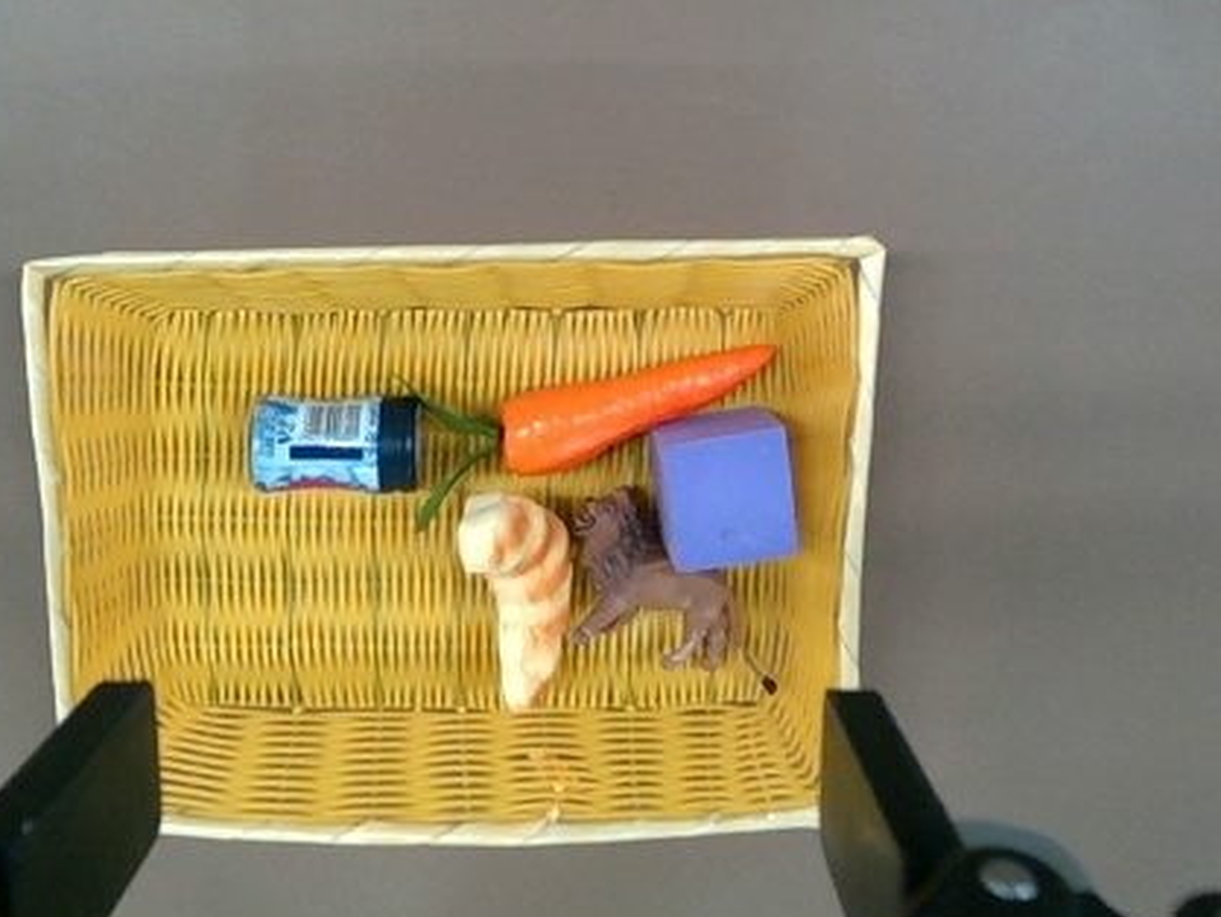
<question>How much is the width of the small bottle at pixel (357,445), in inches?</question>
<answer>approx. 1.6 in</answer>
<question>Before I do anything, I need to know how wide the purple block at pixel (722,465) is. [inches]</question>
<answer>approx. 2.5 in</answer>
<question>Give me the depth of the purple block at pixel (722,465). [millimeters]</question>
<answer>approx. 533 mm</answer>
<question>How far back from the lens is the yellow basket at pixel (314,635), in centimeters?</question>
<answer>approx. 59.6 cm</answer>
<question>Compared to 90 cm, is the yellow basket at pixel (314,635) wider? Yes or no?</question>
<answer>no</answer>
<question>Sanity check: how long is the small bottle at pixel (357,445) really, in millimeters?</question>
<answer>approx. 77 mm</answer>
